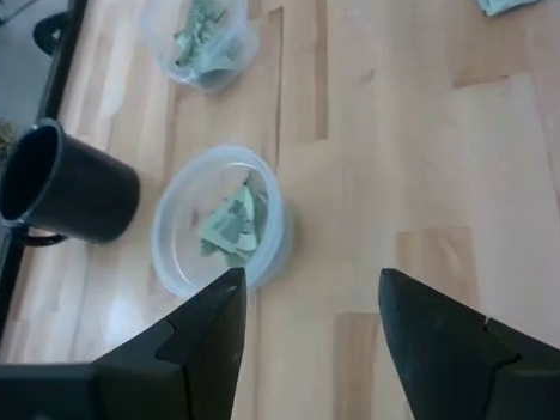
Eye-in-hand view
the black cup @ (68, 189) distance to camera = 32 cm
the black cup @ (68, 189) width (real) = 12 cm
